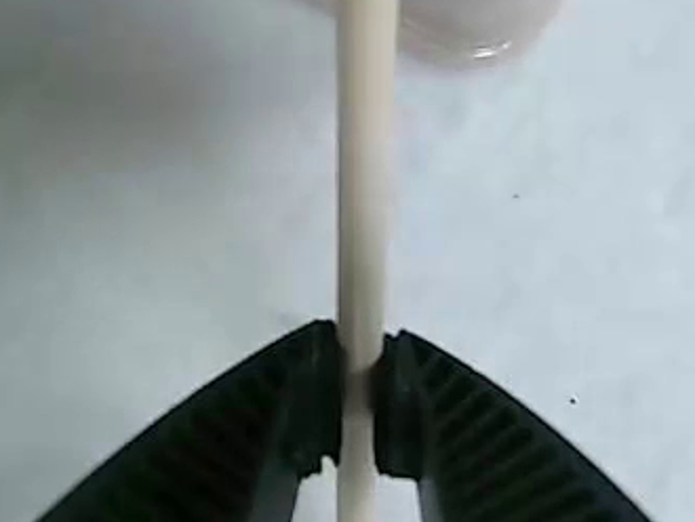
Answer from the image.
which is deeper point (57, 280) or point (445, 468)
point (57, 280)
Quick one: depth of point (651, 243)? A rough figure will do.
20 cm
i need the depth for point (628, 81)
A rough figure will do.
20 cm
how far is it point (651, 243) to point (447, 272)
A rough figure will do.
4 cm
please estimate depth for point (47, 226)
A rough figure will do.
19 cm
